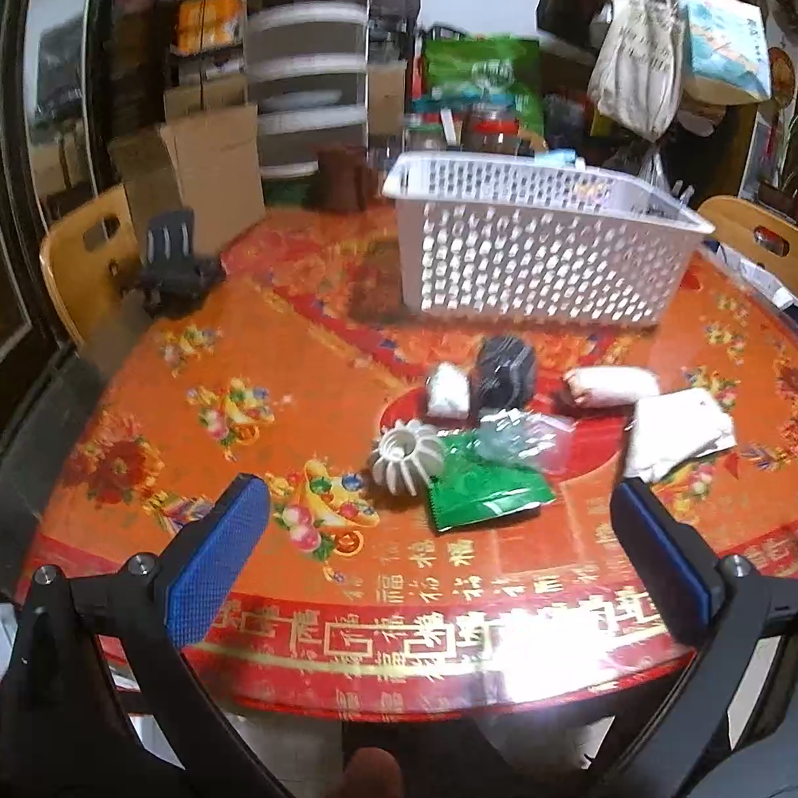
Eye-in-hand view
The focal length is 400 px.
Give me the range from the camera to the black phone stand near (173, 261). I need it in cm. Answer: 34.6 centimetres.
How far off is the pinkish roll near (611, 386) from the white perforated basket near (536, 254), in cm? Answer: 12.2 centimetres.
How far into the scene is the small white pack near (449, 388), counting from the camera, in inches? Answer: 10.5 inches.
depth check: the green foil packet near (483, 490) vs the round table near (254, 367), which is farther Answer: The round table.
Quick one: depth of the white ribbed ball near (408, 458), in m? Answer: 0.210 metres.
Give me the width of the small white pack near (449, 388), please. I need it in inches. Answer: 1.1 inches.
